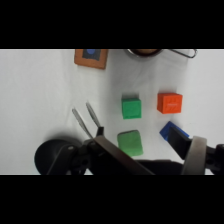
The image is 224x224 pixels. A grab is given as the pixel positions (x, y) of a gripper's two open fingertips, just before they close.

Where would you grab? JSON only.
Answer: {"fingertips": [[167, 115], [169, 89]]}

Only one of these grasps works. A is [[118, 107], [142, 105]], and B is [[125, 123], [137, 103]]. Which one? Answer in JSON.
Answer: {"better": "A", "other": "finger_hits_object"}

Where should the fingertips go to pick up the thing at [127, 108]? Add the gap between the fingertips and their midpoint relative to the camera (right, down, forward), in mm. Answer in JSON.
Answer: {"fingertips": [[119, 108], [142, 106]], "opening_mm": 78, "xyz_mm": [61, -19, 401]}

